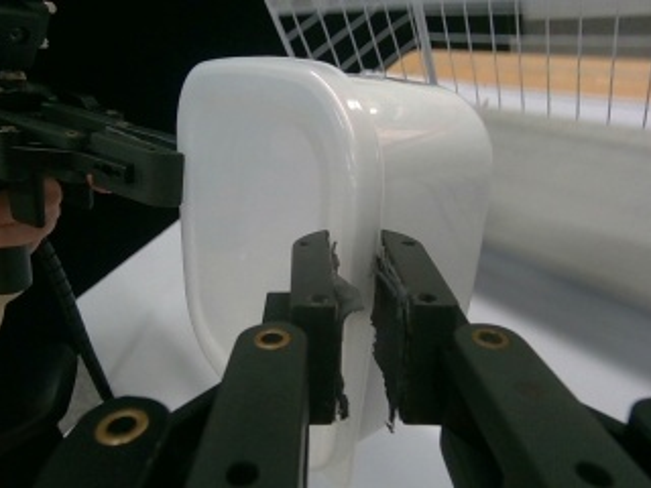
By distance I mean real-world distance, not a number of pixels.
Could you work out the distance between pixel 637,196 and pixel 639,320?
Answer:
100 mm
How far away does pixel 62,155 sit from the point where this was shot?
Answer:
181 mm
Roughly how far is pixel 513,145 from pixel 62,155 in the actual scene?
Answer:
360 mm
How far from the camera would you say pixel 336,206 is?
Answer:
114 mm
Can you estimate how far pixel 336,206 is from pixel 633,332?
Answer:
246 mm
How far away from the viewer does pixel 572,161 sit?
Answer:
364 mm
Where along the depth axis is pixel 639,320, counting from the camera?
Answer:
270 mm
